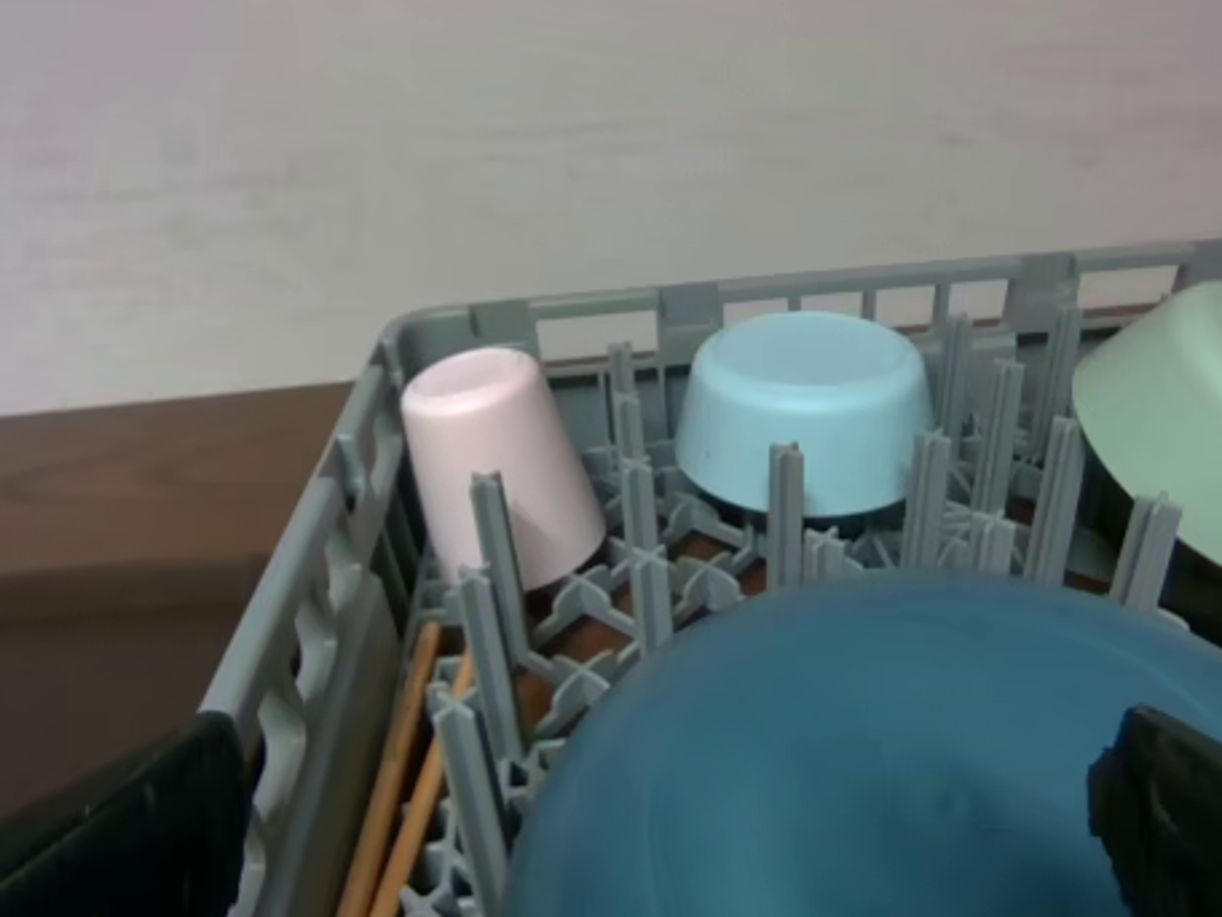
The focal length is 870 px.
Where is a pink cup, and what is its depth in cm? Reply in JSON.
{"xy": [481, 408], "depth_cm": 33.0}
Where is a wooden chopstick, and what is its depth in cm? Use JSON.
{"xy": [408, 717], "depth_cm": 30.3}
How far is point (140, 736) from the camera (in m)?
0.326
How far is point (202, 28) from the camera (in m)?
0.496
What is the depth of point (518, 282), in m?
0.585
